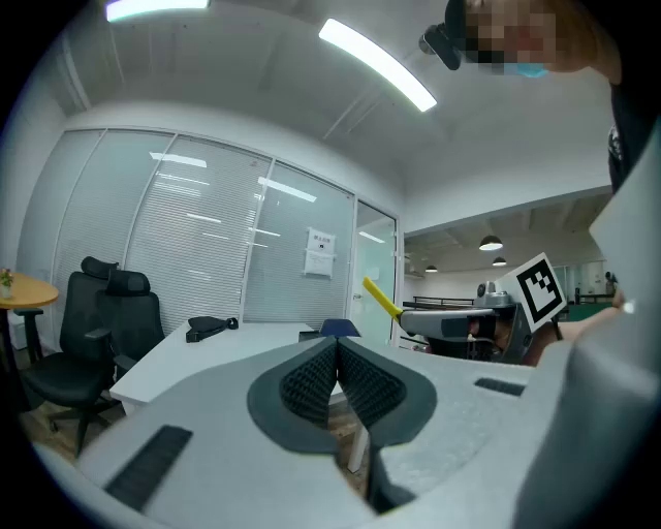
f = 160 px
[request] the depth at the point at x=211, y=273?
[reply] About 1.04 m.
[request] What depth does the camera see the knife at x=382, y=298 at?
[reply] About 0.19 m.
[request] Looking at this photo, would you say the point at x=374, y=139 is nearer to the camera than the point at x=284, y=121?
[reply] No.
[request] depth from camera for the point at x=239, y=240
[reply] About 1.19 m.
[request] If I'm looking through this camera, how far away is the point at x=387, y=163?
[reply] About 2.40 m.
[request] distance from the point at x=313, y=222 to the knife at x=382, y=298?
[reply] About 1.48 m.
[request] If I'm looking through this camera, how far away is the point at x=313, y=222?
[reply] About 1.57 m.
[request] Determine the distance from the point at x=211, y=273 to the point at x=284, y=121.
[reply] About 1.88 m.
